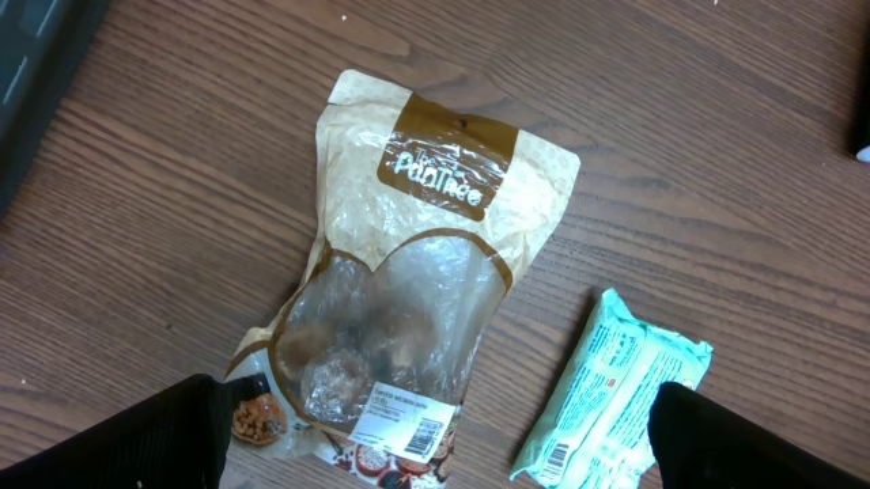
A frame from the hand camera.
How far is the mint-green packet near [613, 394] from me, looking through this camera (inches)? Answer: approx. 10.1 in
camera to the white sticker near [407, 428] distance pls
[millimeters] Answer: approx. 237 mm
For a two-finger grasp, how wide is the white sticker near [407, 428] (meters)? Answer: approx. 0.046 m
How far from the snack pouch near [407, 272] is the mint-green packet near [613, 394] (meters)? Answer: approx. 0.140 m
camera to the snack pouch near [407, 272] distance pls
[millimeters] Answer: approx. 246 mm
